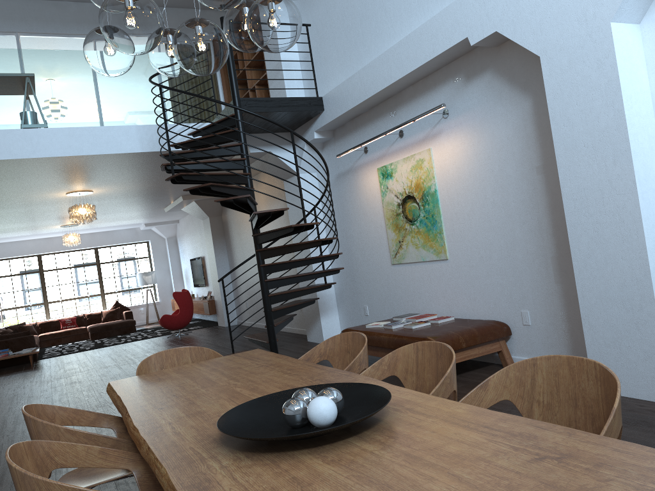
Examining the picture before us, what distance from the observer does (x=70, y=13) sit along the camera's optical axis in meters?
9.89

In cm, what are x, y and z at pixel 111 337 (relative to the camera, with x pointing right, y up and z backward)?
(-560, -238, -1472)

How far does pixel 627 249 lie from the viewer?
12.6 feet

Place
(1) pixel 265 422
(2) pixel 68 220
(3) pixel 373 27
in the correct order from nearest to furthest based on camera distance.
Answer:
(1) pixel 265 422 → (3) pixel 373 27 → (2) pixel 68 220

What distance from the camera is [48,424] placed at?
239 cm

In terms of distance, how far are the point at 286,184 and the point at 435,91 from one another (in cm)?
353

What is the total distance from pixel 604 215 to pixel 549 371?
2303 millimetres

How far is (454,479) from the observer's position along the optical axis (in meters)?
1.33

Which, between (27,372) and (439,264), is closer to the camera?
(439,264)

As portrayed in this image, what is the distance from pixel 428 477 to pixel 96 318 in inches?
634

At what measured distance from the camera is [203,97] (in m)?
5.95

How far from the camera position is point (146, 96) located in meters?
7.54

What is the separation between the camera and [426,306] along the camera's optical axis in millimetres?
6469

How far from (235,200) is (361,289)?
8.18 ft

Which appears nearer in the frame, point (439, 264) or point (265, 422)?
point (265, 422)

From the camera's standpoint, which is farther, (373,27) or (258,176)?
(258,176)

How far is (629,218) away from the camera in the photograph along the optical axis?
380 centimetres

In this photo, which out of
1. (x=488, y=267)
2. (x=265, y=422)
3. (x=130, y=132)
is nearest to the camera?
(x=265, y=422)

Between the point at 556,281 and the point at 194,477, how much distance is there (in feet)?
13.0

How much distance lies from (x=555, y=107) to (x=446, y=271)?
232cm

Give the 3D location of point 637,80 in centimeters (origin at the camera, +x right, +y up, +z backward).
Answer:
(208, 111, -381)

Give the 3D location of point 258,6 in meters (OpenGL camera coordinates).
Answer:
(-0.28, 0.99, -2.35)

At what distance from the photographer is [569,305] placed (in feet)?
15.4
